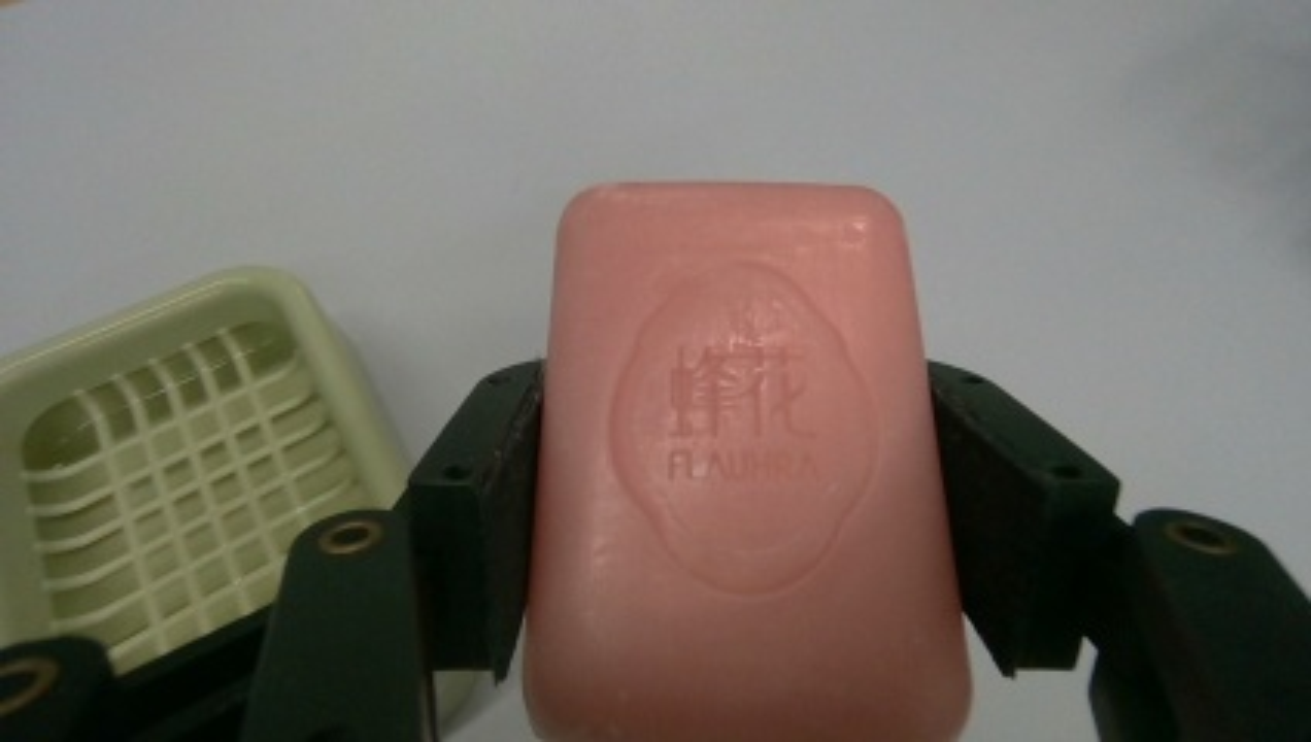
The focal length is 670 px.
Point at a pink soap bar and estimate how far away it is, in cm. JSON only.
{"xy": [743, 604], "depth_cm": 6.7}
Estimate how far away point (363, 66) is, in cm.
26.0
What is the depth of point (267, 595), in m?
0.152
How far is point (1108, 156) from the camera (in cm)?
25.3
